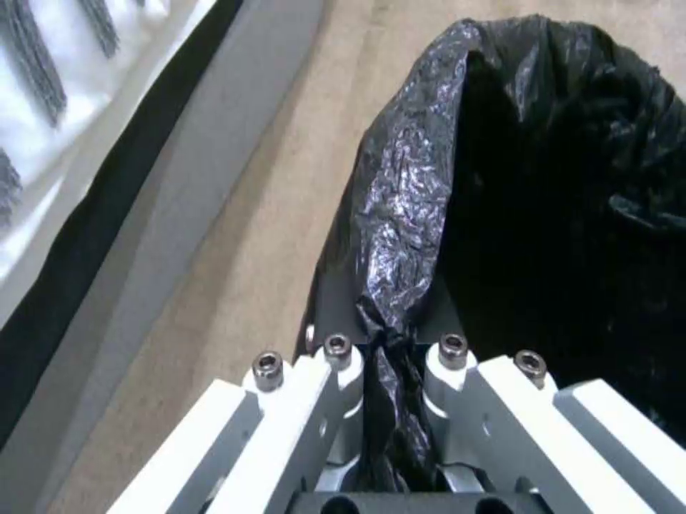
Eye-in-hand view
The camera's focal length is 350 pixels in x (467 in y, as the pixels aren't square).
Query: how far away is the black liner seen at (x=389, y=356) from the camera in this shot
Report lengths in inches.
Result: 3.7 in.
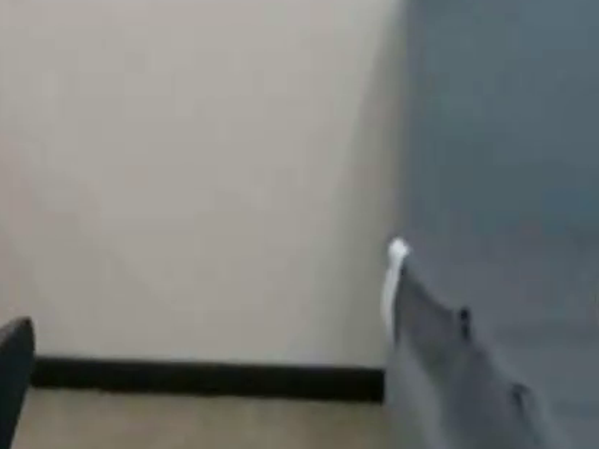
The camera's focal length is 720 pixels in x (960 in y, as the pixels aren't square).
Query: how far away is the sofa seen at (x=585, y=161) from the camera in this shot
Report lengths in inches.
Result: 41.2 in.
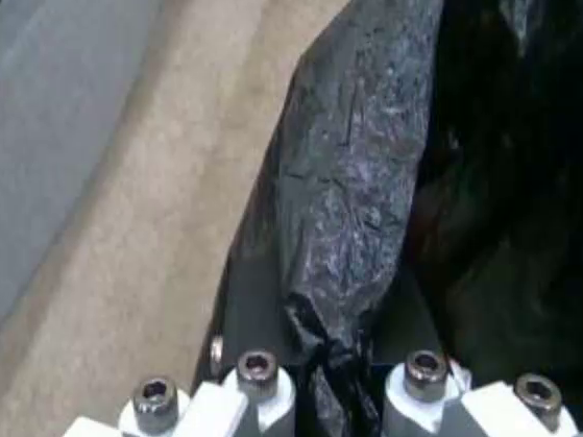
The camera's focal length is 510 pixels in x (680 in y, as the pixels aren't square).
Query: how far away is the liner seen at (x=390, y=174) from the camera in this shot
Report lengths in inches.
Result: 4.4 in.
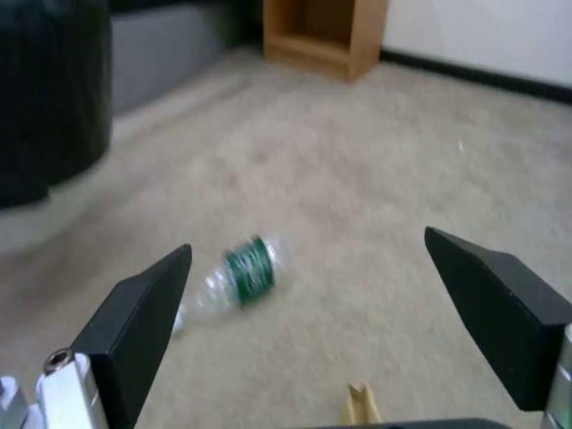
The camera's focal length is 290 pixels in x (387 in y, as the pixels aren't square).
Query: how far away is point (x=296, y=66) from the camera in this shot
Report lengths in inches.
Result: 46.9 in.
